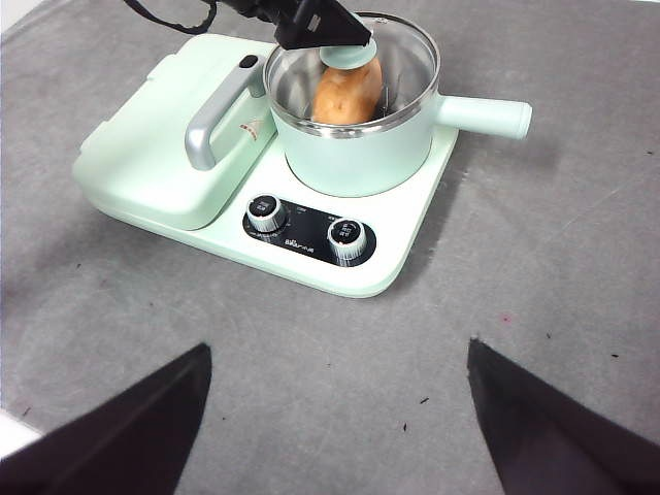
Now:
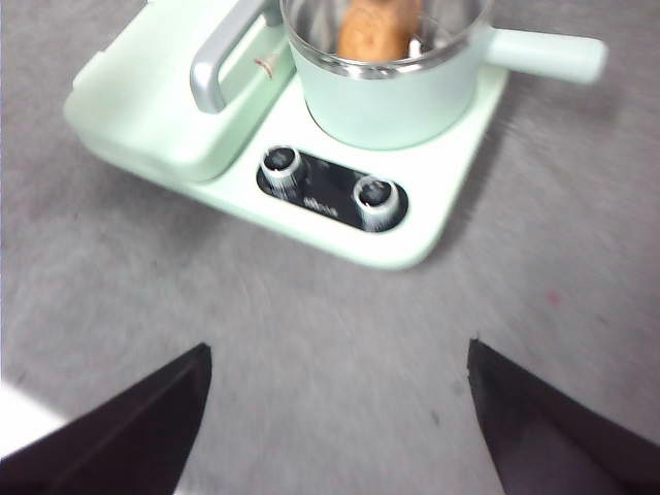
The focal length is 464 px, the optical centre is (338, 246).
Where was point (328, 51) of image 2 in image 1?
[304, 116]
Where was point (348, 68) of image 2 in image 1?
[321, 130]
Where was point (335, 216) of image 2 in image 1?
[312, 253]
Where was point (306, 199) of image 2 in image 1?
[287, 240]
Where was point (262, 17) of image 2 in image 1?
[247, 89]
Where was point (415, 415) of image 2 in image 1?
[387, 428]
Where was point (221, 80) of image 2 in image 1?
[212, 143]
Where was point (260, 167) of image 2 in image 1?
[246, 214]
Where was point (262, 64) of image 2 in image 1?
[247, 128]
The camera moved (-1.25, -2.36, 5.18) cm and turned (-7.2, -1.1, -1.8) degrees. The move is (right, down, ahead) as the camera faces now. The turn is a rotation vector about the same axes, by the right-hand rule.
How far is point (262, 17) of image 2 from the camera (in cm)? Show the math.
Same point in image 1: (247, 89)
Lens distortion: small
Corrected for the turn = (247, 89) rotated by (7.2, 1.1, 1.8) degrees = (258, 19)
Disparity in x = 258 - 262 = -4 px, too small to triangulate
Depth ~ 40.9 cm
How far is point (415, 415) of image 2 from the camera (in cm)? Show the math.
Same point in image 1: (387, 428)
Lens distortion: small
Corrected for the turn = (387, 428) rotated by (7.2, 1.1, 1.8) degrees = (389, 365)
Disparity in y = 365 - 415 = -50 px
Pixels from centre = 365 - 246 = 119 px
Depth = (focal length * move down - pixels from centre * move ahead) / disparity = (464 * (-2.36) - 119 * 5.18) / (-50) = (-1095.04 - 616.42) / (-50) = -1711.46 / (-50) = 34.2 cm
